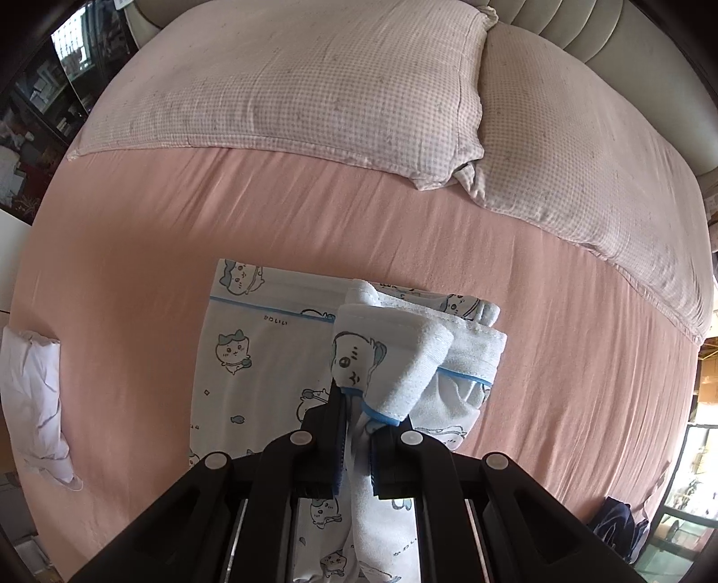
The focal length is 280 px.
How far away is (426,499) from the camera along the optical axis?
0.172 feet

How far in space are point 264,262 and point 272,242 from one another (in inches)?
0.73

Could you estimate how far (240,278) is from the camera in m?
0.21

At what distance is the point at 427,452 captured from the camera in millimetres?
70

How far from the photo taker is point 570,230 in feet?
0.70

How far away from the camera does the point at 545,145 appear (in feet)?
0.64

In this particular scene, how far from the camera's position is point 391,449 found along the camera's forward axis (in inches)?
3.05

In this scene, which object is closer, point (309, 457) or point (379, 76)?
point (309, 457)

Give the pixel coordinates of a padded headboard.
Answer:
(583, 27)

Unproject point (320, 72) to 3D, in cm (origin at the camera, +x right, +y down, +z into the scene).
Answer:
(-3.6, -22.4, 19.1)

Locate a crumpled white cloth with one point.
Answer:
[35, 395]

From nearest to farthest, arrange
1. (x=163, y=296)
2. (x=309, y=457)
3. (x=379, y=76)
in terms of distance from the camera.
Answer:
(x=309, y=457)
(x=379, y=76)
(x=163, y=296)

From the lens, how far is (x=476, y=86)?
21.8 cm

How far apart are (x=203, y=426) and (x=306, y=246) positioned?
0.18 metres

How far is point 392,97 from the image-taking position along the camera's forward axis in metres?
0.19

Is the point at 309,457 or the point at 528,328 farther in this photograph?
the point at 528,328

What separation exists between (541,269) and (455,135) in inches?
6.07

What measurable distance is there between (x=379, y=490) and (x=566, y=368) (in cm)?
25.3

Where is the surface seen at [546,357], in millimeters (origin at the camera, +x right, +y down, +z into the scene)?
(181, 48, 219)
